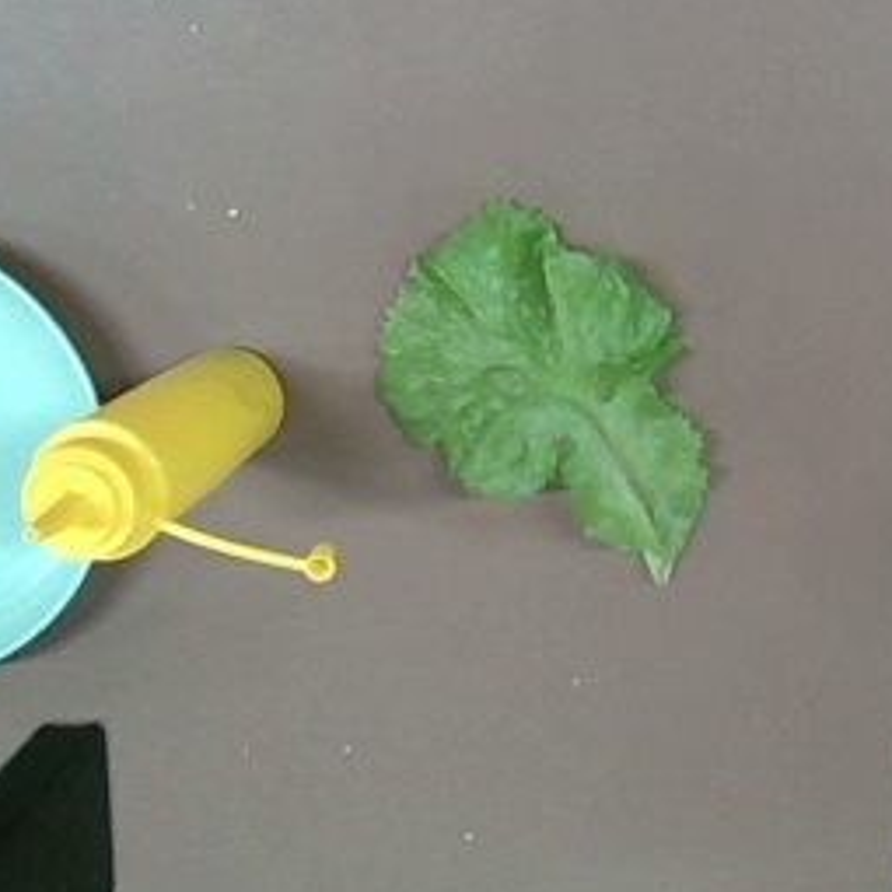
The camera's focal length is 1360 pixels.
### If the left and right halves of the photo were swapped, would the yellow squeeze bottle at (113, 484) end up in the left half?
[A] yes [B] no
B

### If a laser pointer held at the leaf put its dot on the yellow squeeze bottle at (113, 484), in which direction across the image was it shining, left or right?
[A] left [B] right
A

### After turning the picture upside down, would the leaf end up nearer the top edge than the yellow squeeze bottle at (113, 484)?
[A] no [B] yes
A

